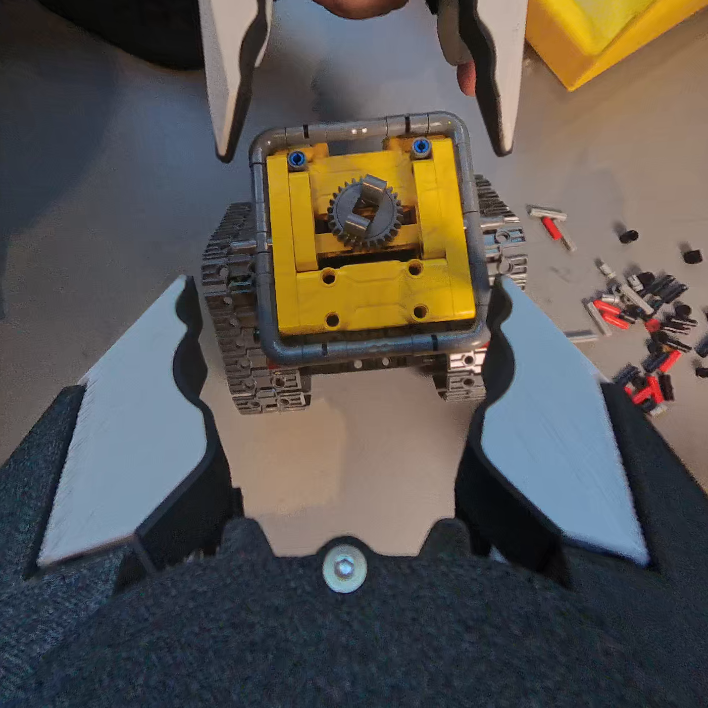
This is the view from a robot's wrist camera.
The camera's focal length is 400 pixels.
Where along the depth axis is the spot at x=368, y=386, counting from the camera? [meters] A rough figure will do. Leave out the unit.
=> 0.26
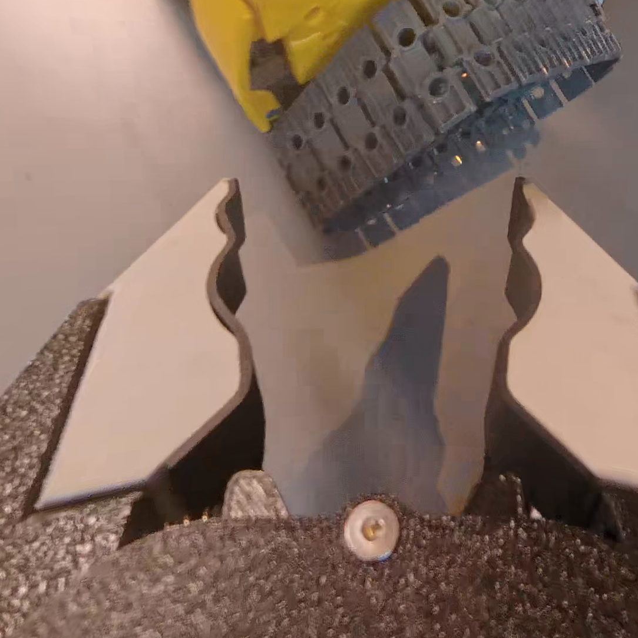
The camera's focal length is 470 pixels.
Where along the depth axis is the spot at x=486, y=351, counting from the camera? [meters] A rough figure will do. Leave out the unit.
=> 0.19
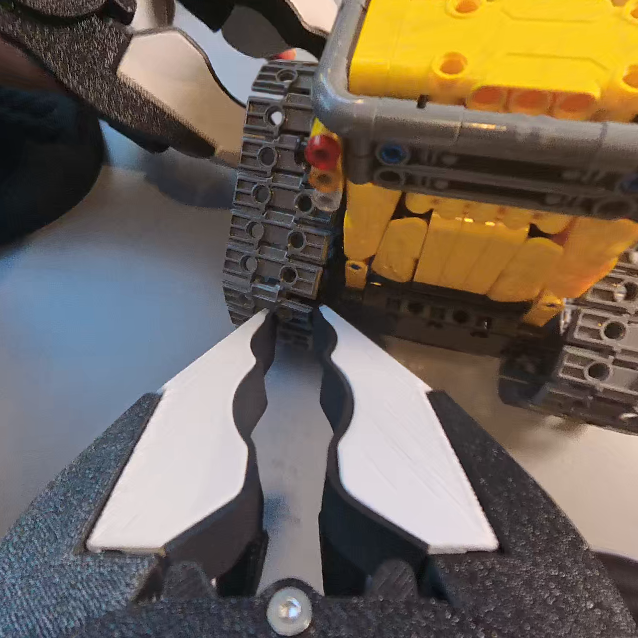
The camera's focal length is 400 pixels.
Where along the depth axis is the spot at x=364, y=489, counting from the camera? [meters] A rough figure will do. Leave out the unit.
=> 0.07
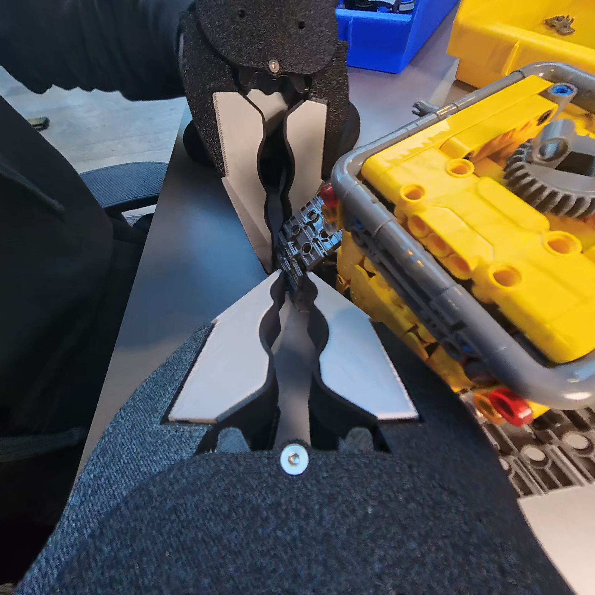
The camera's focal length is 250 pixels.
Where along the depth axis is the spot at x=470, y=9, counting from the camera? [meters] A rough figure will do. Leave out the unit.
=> 0.22
